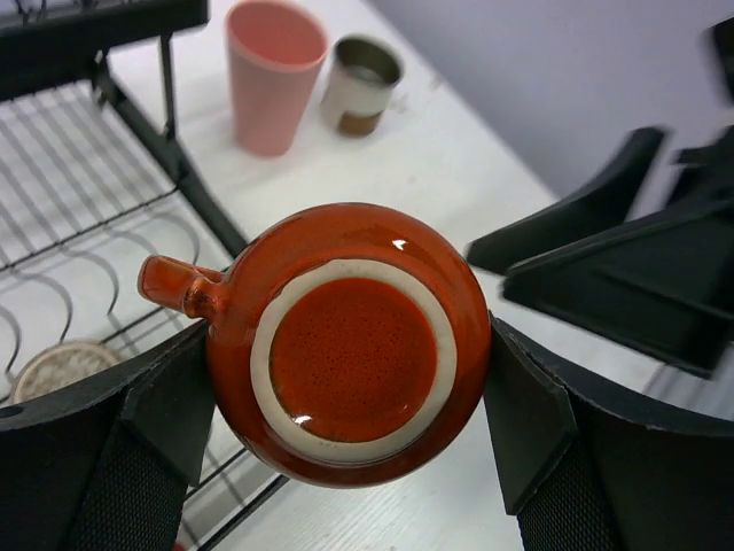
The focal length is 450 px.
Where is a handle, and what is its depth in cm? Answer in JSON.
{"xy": [185, 287], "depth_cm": 12.0}
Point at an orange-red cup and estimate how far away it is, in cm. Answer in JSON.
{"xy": [276, 40], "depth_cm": 41.1}
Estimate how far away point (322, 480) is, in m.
0.114
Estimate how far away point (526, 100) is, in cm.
59.9
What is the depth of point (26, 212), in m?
0.369
